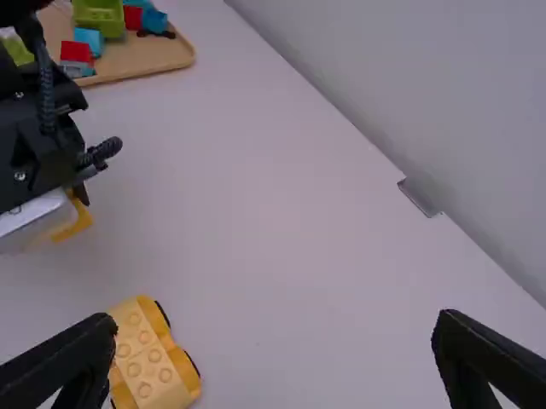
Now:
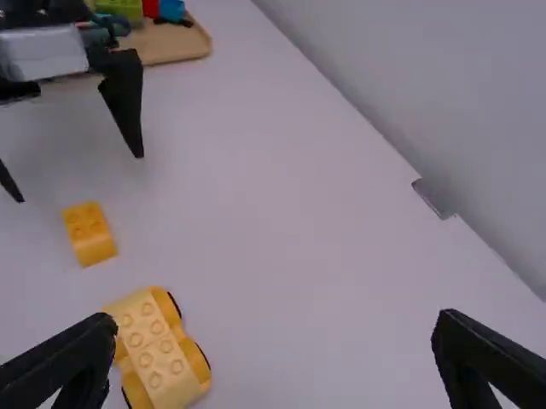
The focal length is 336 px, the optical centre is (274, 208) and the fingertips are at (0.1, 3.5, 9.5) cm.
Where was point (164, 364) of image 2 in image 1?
[153, 373]
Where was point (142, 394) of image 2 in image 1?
[132, 403]
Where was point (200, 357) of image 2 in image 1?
[188, 365]
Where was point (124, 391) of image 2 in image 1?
[114, 402]
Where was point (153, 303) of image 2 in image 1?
[140, 313]
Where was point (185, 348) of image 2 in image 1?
[173, 356]
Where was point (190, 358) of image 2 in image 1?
[179, 366]
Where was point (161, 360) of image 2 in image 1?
[150, 370]
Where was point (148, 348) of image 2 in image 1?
[137, 357]
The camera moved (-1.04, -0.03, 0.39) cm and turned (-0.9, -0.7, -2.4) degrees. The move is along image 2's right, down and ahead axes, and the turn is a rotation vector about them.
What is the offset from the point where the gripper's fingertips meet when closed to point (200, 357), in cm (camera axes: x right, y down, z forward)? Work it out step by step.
Same point in image 1: (188, 365)
Lens distortion: small
Without the rotation = (188, 365) rotated by (0.9, 0.7, 2.4) degrees = (187, 355)
Disparity in x = 187 − 200 = -13 px
Pixels from centre = 187 − 274 = -87 px
Depth = (focal length × move right − pixels from centre × move ahead) / disparity = (336 × (-1.04) − (-87) × 0.39) / (-13) = (-349.44 − (-33.93)) / (-13) = -315.51 / (-13) = 24.3 cm
Right of the camera = (x − centre x) × depth / focal length = (200 − 274) × 24.3 / 336 = -5.4 cm
Down from the camera = (y − centre y) × depth / focal length = (357 − 208) × 24.3 / 336 = 10.8 cm
From the fingertips = (right, down, depth) − fingertips = (-5.4, 10.8, 24.3) − (0.1, 3.5, 9.5) = (-5.5, 7.3, 14.8) cm
Is that point where the fingertips would close? no
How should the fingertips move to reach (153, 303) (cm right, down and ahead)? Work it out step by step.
Same point in image 1: (140, 313)
Lens distortion: small
Without the rotation = (140, 313) rotated by (0.9, 0.7, 2.4) degrees = (141, 301)
Disparity in x = 141 − 153 = -12 px
Pixels from centre = 141 − 274 = -133 px
Depth = (focal length × move right − pixels from centre × move ahead) / disparity = (336 × (-1.04) − (-133) × 0.39) / (-12) = (-349.44 − (-51.87)) / (-12) = -297.57 / (-12) = 24.8 cm
Right of the camera = (x − centre x) × depth / focal length = (153 − 274) × 24.8 / 336 = -8.9 cm
Down from the camera = (y − centre y) × depth / focal length = (303 − 208) × 24.8 / 336 = 7.0 cm
From the fingertips = (right, down, depth) − fingertips = (-8.9, 7.0, 24.8) − (0.1, 3.5, 9.5) = (-9.0, 3.5, 15.3) cm
Is that point where the fingertips would close? no
